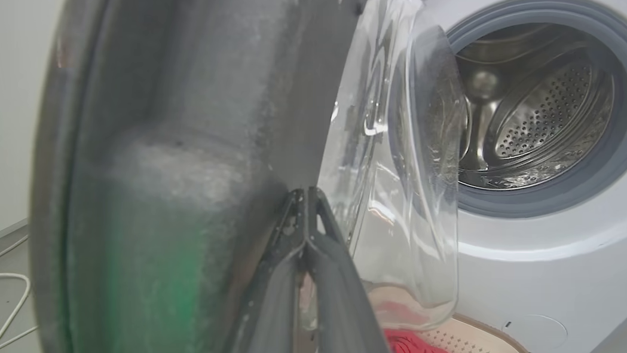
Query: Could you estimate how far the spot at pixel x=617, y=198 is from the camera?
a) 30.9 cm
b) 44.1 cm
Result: b)
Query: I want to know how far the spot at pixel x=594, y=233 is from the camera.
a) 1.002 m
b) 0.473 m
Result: b)
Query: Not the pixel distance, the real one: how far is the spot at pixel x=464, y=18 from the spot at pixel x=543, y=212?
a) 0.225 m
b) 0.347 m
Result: b)
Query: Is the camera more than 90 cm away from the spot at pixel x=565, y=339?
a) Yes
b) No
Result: b)
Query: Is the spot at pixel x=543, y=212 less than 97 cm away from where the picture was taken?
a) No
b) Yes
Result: b)
